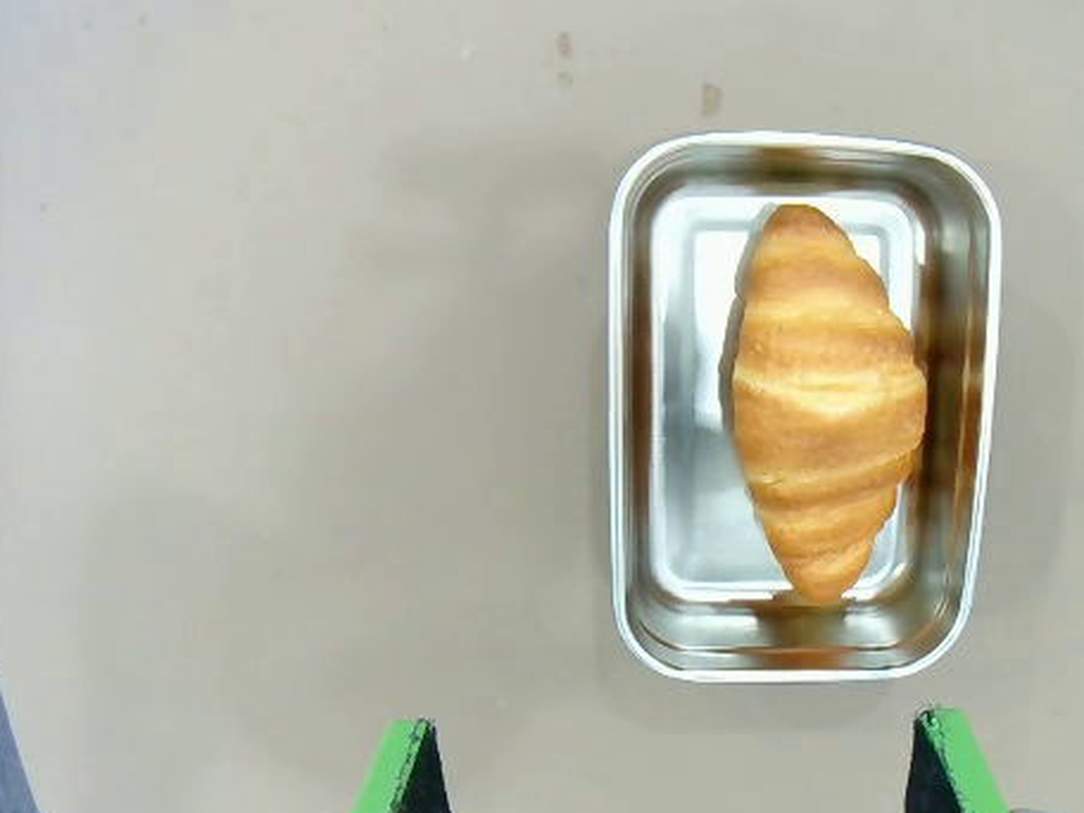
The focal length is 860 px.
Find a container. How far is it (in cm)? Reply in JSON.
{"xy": [704, 604], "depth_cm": 35.0}
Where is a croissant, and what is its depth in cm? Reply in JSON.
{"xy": [826, 374], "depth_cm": 28.0}
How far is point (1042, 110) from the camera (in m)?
0.290
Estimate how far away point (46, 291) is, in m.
0.318
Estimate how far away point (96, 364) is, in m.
0.327
